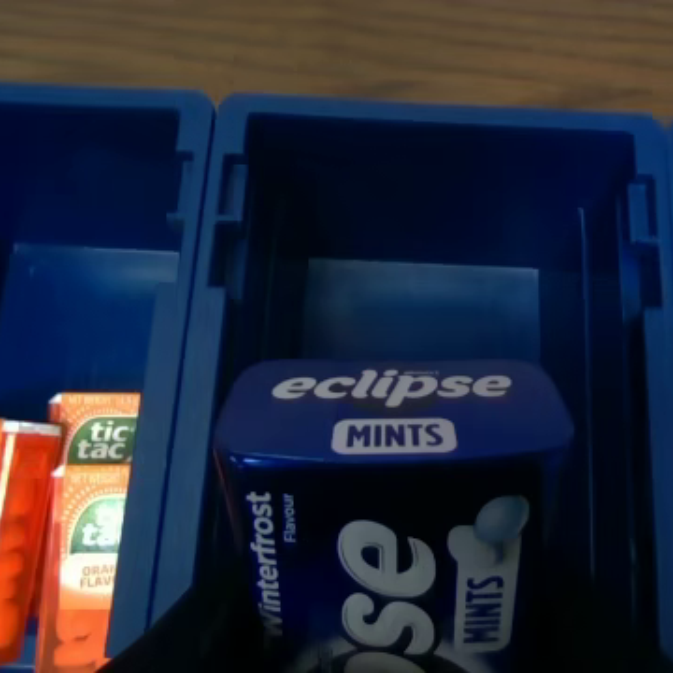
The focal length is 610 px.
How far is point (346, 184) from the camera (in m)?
0.163
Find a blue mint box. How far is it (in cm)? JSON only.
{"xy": [397, 490], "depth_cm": 6.3}
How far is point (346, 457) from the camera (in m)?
0.062
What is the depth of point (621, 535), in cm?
13.0
